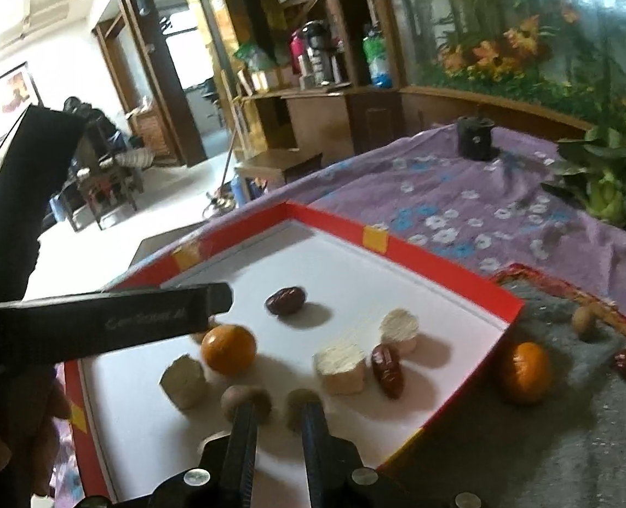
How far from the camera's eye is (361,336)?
21.2 cm

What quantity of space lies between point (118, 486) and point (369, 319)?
19.2 cm

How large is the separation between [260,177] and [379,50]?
81.5cm

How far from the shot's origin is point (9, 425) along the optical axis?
0.075 m

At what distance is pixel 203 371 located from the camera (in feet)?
0.595

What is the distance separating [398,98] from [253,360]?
149.7cm

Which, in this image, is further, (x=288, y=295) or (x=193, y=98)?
(x=193, y=98)

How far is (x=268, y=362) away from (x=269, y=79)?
196.1cm

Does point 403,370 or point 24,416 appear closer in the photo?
point 24,416

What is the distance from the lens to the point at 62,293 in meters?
1.893

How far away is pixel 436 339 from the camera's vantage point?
0.202 metres

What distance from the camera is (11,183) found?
0.261 feet

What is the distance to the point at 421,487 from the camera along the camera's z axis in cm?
12.8

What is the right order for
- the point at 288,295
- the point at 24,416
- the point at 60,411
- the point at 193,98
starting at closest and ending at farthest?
the point at 24,416 → the point at 60,411 → the point at 288,295 → the point at 193,98

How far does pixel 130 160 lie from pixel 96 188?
42.0 centimetres

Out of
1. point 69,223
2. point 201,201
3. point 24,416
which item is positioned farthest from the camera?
point 69,223

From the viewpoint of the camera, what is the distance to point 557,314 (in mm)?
201

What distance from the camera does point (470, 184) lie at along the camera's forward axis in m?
0.408

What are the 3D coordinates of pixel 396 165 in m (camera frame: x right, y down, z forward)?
(0.123, -0.134, 0.476)

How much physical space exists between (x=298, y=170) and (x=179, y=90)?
2655 mm

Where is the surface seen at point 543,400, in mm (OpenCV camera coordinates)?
(141, 76, 153)

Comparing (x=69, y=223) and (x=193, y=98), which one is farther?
(x=193, y=98)

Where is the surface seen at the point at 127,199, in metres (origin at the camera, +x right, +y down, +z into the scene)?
(-1.764, -0.612, 2.931)
